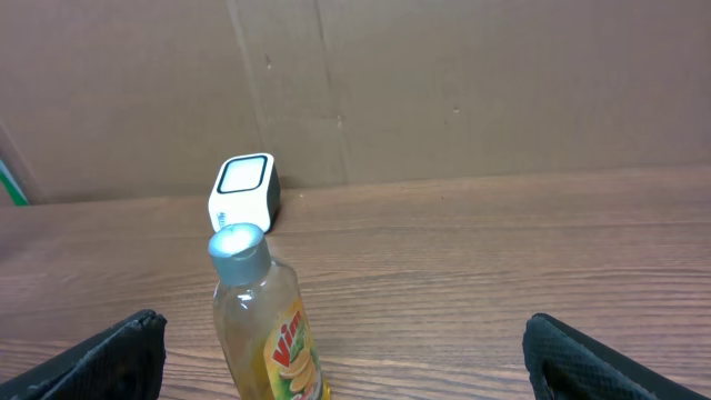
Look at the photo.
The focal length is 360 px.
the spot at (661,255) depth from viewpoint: 36.8 centimetres
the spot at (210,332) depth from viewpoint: 36.8 centimetres
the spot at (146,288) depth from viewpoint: 45.8 centimetres
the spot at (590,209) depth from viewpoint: 46.4 centimetres
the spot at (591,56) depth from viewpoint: 49.6 centimetres
